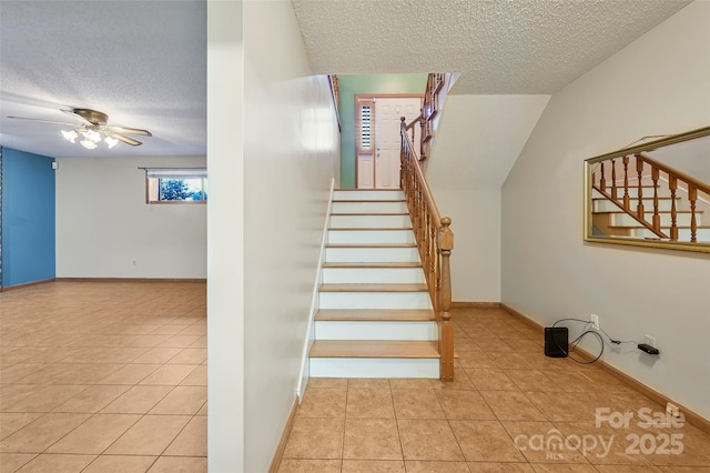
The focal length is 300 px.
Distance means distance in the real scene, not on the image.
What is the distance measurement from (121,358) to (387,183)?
14.9ft

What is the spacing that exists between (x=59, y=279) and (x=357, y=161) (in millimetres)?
6380

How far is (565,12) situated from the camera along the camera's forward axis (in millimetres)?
1809

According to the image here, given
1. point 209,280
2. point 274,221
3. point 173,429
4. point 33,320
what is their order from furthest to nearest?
point 33,320
point 173,429
point 274,221
point 209,280

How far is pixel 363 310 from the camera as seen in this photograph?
2.70 m

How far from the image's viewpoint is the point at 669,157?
6.01ft

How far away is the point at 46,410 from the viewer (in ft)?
6.09

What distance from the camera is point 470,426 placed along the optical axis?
169 centimetres

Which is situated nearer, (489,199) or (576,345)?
(576,345)

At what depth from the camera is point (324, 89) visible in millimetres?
3295

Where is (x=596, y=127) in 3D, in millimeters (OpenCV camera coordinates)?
(1962, -888, 2408)

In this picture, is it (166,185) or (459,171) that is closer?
(459,171)

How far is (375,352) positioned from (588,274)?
6.36ft

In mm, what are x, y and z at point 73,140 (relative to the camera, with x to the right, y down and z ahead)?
(-3245, -1107, 3418)

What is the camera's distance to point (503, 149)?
3547 millimetres

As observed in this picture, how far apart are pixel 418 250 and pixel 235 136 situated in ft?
7.92

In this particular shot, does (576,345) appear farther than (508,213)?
No

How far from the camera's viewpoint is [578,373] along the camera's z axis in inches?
90.4

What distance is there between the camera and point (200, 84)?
9.70 ft

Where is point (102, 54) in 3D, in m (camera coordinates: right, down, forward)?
(-2.03, -1.46, 2.38)

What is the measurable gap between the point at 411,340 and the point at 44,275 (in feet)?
23.7

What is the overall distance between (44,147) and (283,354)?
6.47 metres

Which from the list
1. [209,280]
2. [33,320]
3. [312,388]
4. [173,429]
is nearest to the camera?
[209,280]
